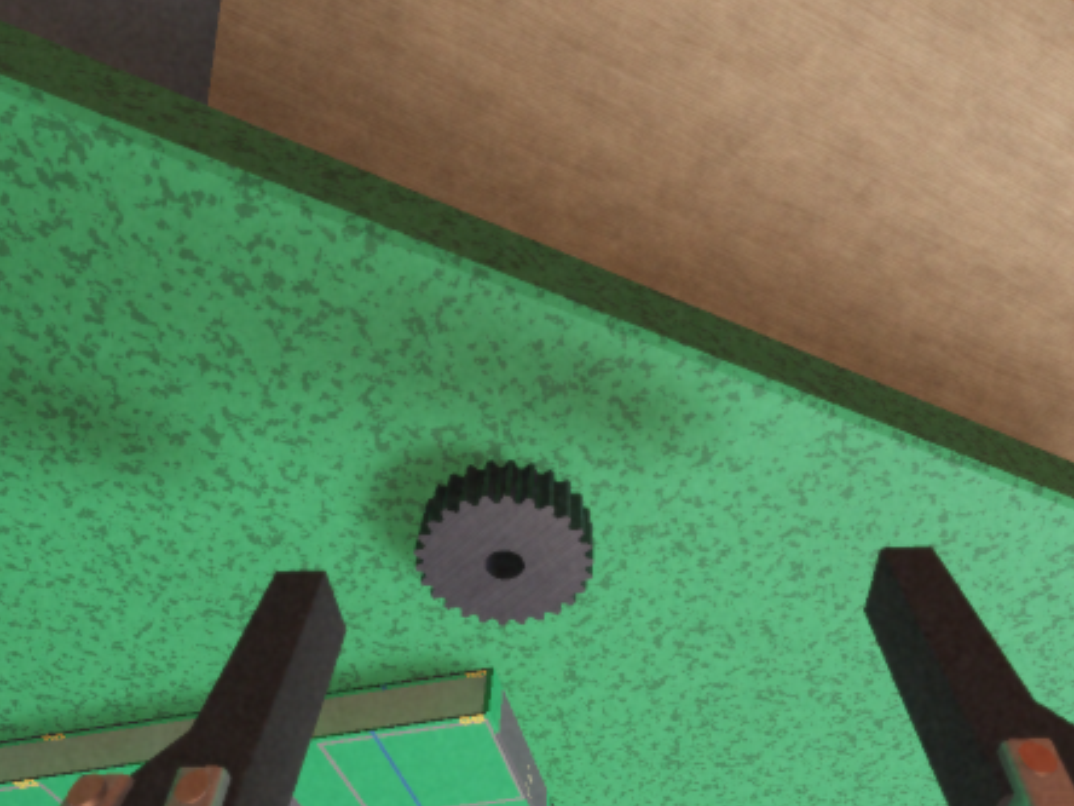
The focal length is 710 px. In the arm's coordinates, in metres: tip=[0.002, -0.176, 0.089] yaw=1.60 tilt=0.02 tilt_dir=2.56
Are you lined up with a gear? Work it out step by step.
Gear: pixel (511, 524)
Where the gripper would land: (595, 478)
Gap right in the picture ≈ -0.019 m
Gap up in the picture ≈ -0.001 m
Picture right, in the arm's axes = (cos(yaw), sin(yaw)) = (cos(1.60), sin(1.60)) = (-0.029, 1.000)
Picture up, in the arm's axes = (-sin(yaw), cos(yaw)) = (-1.000, -0.029)
Move = gap right × picture right + gap up × picture up = -0.019 × (-0.029, 1.000) + (-0.001) × (-1.000, -0.029) = (0.002, -0.019) m
Target = tip + move = (0.002, -0.176) + (0.002, -0.019) = (0.004, -0.195) m
Length of the move = √(0.002² + (-0.019)²) = 0.019 m
Lined up (within 0.02 m)? 0.019 < 0.02, so yes
